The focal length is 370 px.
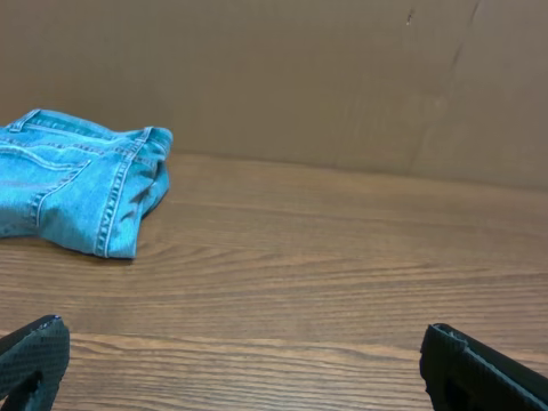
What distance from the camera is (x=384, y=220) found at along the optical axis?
52.7cm

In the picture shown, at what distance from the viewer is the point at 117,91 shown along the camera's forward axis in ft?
1.763

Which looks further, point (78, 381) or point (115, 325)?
point (115, 325)

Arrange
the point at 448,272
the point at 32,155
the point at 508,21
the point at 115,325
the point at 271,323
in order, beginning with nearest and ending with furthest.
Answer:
the point at 115,325 < the point at 271,323 < the point at 32,155 < the point at 448,272 < the point at 508,21

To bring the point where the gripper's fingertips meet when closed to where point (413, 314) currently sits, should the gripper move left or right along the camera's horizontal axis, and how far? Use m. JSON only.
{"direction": "right", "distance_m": 0.143}

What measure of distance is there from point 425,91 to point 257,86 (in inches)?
10.69

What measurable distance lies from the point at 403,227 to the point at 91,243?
1.282ft

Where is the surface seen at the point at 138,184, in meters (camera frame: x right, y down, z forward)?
(-0.143, -0.022, 0.383)

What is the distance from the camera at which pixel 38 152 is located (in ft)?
1.306

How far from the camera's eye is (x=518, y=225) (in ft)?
1.939

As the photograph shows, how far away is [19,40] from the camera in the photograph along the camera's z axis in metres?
0.481

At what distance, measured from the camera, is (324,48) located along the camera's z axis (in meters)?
0.550

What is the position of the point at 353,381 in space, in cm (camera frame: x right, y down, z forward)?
(6.1, 13.6, 28.9)

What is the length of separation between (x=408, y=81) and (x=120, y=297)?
0.524m

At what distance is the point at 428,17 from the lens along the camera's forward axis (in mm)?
549

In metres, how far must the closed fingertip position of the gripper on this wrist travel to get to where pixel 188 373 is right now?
0.200

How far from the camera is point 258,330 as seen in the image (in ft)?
1.030

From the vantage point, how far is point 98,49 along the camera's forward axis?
502mm

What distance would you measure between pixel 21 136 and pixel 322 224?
1.282 feet

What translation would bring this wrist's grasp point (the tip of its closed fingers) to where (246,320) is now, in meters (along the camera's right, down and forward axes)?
(-0.017, 0.066, 0.226)

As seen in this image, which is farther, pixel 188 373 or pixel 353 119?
pixel 353 119

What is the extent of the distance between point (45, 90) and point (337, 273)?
485mm

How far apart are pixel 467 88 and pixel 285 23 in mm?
318

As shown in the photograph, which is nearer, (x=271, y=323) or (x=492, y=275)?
(x=271, y=323)

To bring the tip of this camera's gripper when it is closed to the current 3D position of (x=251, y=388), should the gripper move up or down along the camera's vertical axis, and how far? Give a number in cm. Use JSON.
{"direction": "down", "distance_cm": 9.8}

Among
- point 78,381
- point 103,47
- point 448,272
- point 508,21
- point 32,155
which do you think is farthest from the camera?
point 508,21

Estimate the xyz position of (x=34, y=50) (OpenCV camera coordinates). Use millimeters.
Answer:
(-333, -216, 491)
